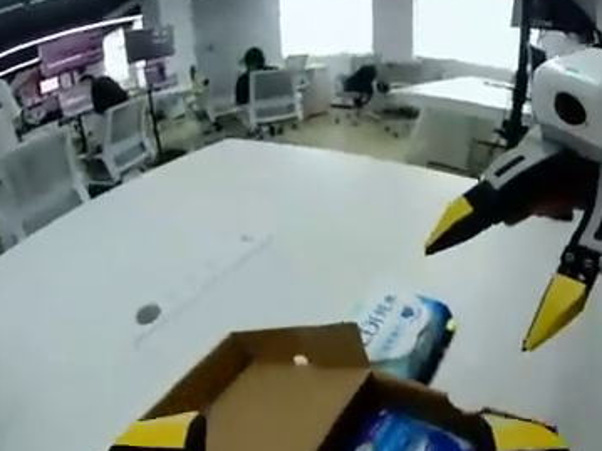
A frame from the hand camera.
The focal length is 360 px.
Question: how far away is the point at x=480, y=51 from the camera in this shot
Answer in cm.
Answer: Looks like 383.8 cm.

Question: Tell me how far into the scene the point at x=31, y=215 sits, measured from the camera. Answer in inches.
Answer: Its depth is about 60.7 in.

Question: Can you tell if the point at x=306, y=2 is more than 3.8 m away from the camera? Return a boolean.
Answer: true

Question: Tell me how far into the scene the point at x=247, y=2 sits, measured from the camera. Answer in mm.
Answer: About 5320 mm.

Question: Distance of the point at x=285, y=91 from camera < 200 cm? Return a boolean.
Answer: false

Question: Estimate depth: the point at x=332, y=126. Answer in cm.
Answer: Its depth is about 432.8 cm.

